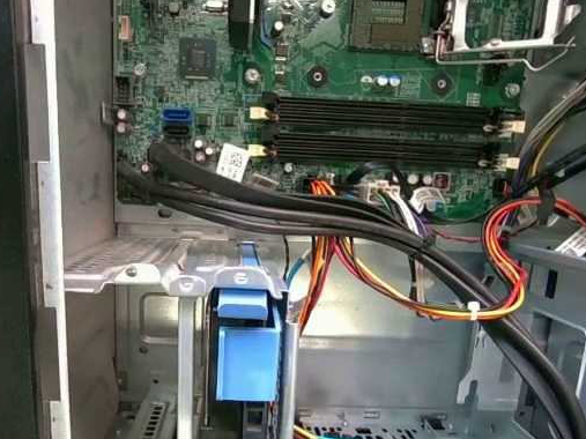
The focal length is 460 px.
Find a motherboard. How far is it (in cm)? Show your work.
Location: (277, 91)
Opposite edges: (116, 108), (518, 108)
Span in pixels = 518 − 116 = 402 px
Actual span ≈ 24.3 cm
Distance = focal length × actual span ÷ span in pixels = 460 × 24.3 ÷ 402 = 27.8 cm
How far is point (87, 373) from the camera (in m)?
0.25
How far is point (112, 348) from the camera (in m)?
0.31
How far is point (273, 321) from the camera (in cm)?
16.3
